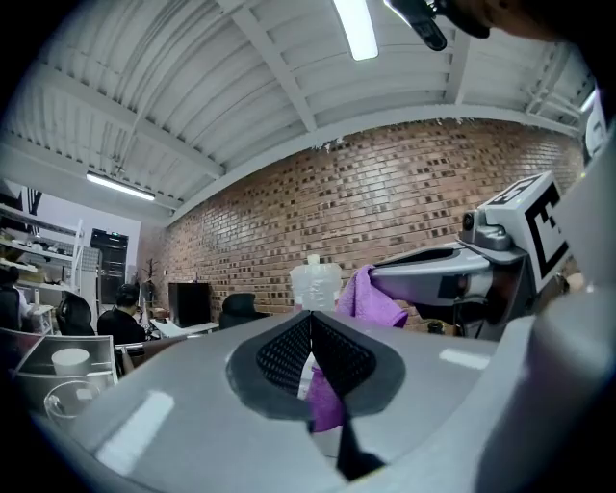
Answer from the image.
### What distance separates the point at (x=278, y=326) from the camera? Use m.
The estimated depth of the point at (x=278, y=326) from the camera is 0.077 metres.

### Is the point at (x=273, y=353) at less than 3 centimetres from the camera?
No

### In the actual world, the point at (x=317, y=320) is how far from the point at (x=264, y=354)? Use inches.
Taking depth into account, the point at (x=317, y=320) and the point at (x=264, y=354) are 1.8 inches apart.

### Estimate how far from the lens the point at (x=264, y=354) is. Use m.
Seen from the camera, the point at (x=264, y=354) lies at a depth of 0.057 metres.

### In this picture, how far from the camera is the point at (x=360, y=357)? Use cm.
The camera is separated from the point at (x=360, y=357) by 5.6 centimetres.

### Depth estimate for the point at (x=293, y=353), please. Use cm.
The z-distance from the camera to the point at (x=293, y=353) is 7.7 centimetres.

